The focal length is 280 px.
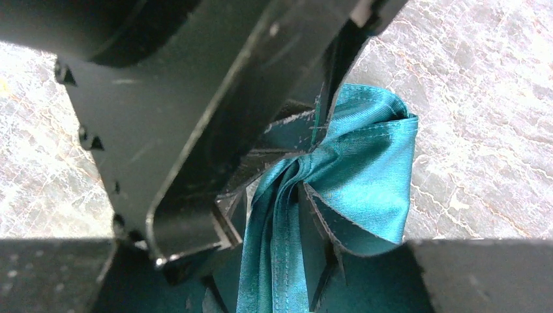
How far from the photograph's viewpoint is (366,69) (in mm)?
170

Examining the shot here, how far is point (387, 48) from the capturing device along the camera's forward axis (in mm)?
171

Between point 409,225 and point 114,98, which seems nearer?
point 114,98

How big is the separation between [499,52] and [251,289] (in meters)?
0.201

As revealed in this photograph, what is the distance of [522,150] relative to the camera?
0.165 m

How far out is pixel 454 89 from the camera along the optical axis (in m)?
0.168

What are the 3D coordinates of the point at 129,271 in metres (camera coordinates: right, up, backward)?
(-0.020, -0.015, -0.038)

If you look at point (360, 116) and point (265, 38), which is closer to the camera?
point (265, 38)

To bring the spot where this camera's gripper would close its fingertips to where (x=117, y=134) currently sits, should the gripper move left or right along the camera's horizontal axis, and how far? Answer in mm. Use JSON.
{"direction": "left", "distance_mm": 22}

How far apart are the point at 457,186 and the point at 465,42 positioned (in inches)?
3.48

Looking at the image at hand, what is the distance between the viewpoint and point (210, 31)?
0.029 m

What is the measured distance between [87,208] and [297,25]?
0.181 metres

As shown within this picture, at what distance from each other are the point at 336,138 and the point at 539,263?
4.52 inches

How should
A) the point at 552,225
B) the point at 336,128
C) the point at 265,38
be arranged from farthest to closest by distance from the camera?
the point at 552,225
the point at 336,128
the point at 265,38

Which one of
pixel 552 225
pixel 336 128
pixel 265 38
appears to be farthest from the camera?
pixel 552 225

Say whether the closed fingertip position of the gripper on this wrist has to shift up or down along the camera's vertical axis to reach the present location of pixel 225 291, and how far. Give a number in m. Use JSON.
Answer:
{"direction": "down", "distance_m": 0.026}

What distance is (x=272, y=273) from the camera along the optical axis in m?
0.145

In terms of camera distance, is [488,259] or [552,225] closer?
[488,259]

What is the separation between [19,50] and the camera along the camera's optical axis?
17.2 cm

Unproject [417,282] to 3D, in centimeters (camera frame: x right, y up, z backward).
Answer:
(1.7, -1.5, -3.3)

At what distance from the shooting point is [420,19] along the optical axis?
17.2 centimetres

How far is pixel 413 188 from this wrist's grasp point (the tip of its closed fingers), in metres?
0.083

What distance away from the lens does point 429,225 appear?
161 mm

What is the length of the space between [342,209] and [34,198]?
0.177 metres

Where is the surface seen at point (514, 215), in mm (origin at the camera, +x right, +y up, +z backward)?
(138, -33, -161)

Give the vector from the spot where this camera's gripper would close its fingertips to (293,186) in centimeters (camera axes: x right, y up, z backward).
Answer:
(1.2, 0.2, -0.1)

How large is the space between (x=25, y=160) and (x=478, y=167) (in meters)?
0.267
